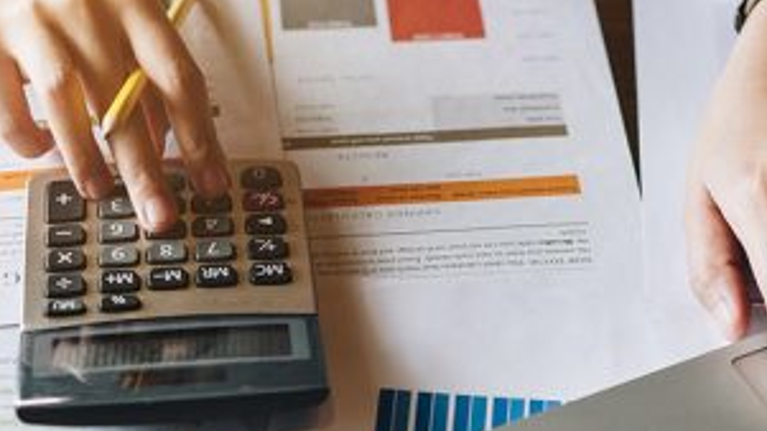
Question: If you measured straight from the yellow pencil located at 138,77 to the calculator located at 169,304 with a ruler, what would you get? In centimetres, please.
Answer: 9.7 cm

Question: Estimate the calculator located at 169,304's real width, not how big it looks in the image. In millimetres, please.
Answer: 98 mm

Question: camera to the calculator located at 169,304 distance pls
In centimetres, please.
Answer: 74.2 cm

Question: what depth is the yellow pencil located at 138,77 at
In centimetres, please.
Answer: 78.9 cm

